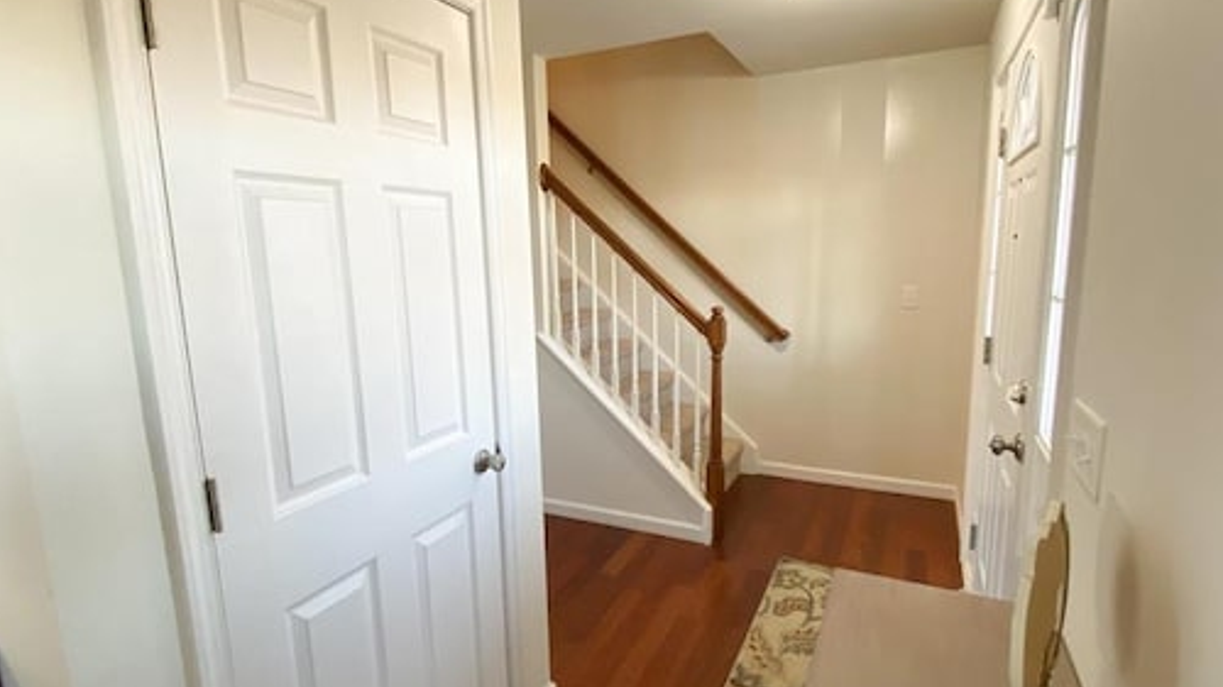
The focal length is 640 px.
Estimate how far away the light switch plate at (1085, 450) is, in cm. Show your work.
Edge pixels: (1078, 398), (1092, 502)
True size ≈ 16.4 cm
Size in pixels = √((1092 − 1078)² + (502 − 398)²) = 105 px
Distance = focal length × true size / size in pixels = 640 × 16.4 / 105 = 100.0 cm
